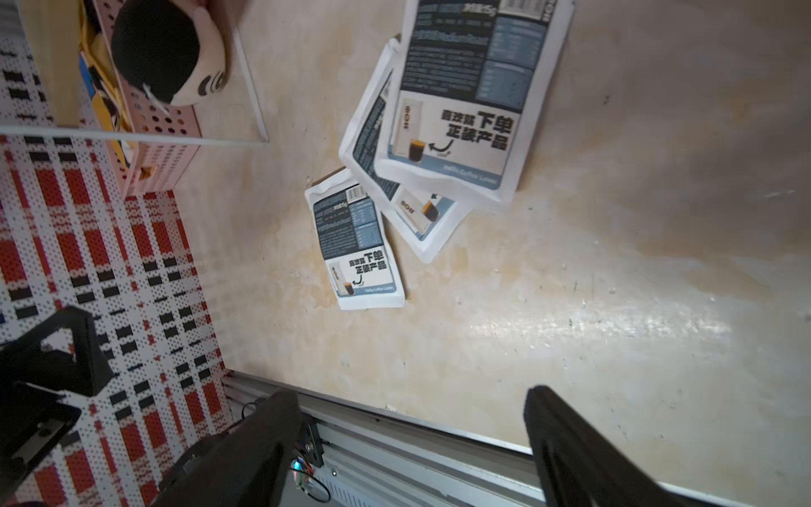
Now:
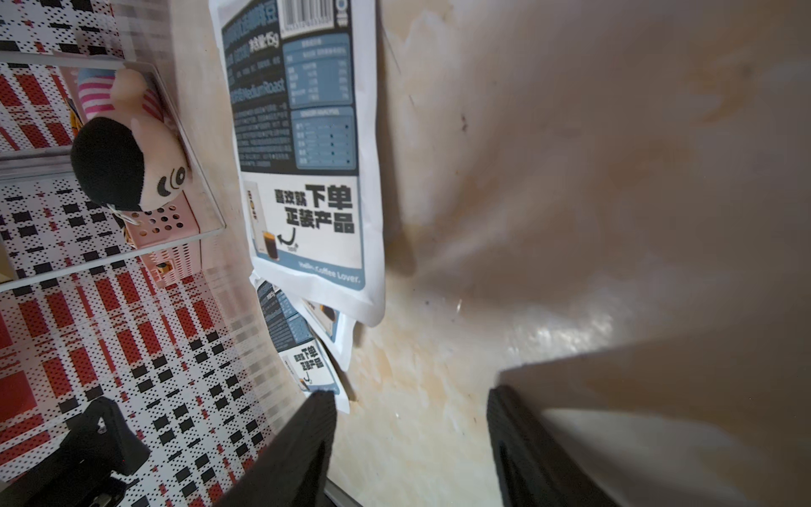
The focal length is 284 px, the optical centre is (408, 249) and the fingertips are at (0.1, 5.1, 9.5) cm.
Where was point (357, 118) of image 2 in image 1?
[532, 79]
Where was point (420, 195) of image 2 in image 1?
[556, 136]
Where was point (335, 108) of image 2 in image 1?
[522, 68]
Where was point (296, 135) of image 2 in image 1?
[484, 77]
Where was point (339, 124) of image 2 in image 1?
[521, 78]
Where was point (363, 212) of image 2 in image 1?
[516, 138]
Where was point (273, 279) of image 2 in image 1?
[400, 180]
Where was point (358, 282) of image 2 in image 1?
[495, 184]
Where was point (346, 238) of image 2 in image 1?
[498, 152]
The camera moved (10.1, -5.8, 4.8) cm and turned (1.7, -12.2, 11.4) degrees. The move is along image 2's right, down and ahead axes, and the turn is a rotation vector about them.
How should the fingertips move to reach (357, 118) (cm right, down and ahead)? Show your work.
Match in image 1: (532, 79)
Lens distortion: small
Without the rotation = (532, 79) rotated by (-1.7, 12.2, -11.4) degrees = (568, 43)
Disparity in x = 568 − 357 = 211 px
Pixels from centre = 568 − 408 = 160 px
Depth = (focal length × move right − pixels from centre × move ahead) / disparity = (284 × 10.1 − 160 × 4.8) / 211 = (2868.4 − 768) / 211 = 2100.4 / 211 = 10.0 cm
Right of the camera ≈ -1.8 cm
Down from the camera ≈ -4.3 cm
Offset = (right, down, depth) − fingertips = (-1.8, -4.3, 10.0) − (0.1, 5.1, 9.5) = (-1.9, -9.4, 0.5) cm
Would the fingertips close on that exact spot? no
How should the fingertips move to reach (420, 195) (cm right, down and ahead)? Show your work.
Match in image 1: (556, 136)
Lens distortion: small
Without the rotation = (556, 136) rotated by (-1.7, 12.2, -11.4) degrees = (611, 94)
Disparity in x = 611 − 420 = 191 px
Pixels from centre = 611 − 408 = 203 px
Depth = (focal length × move right − pixels from centre × move ahead) / disparity = (284 × 10.1 − 203 × 4.8) / 191 = (2868.4 − 974.4) / 191 = 1894 / 191 = 9.9 cm
Right of the camera = (x − centre x) × depth / focal length = (420 − 408) × 9.9 / 284 = 0.4 cm
Down from the camera = (y − centre y) × depth / focal length = (195 − 249) × 9.9 / 284 = -1.9 cm
Offset = (right, down, depth) − fingertips = (0.4, -1.9, 9.9) − (0.1, 5.1, 9.5) = (0.3, -7.0, 0.4) cm
Would the fingertips close on that exact spot? no
